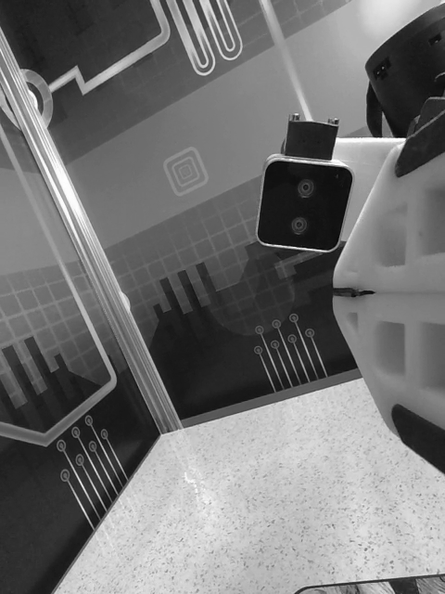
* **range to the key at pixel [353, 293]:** 78 mm
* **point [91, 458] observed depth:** 595 mm
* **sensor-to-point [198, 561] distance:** 386 mm
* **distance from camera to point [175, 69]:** 668 mm
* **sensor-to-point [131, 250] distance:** 763 mm
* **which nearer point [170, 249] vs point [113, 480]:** point [113, 480]
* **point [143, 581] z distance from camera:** 392 mm
